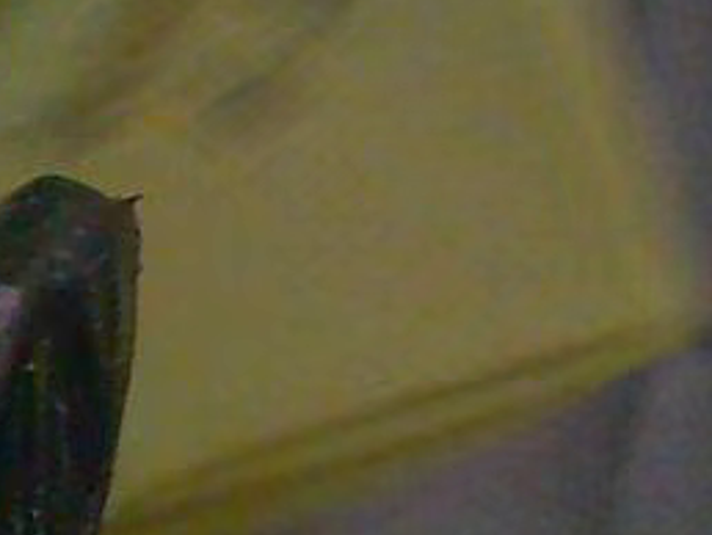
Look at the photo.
* **the spot at pixel [103, 453] camera distance:** 89mm
* **Euclidean distance the spot at pixel [81, 285] to the spot at pixel [45, 437]:** 12mm
* **the spot at pixel [81, 285] depth value:** 83mm
* **direct distance the spot at pixel [100, 271]–the spot at pixel [103, 453]:** 14mm
* **depth at the spot at pixel [100, 271]:** 87mm
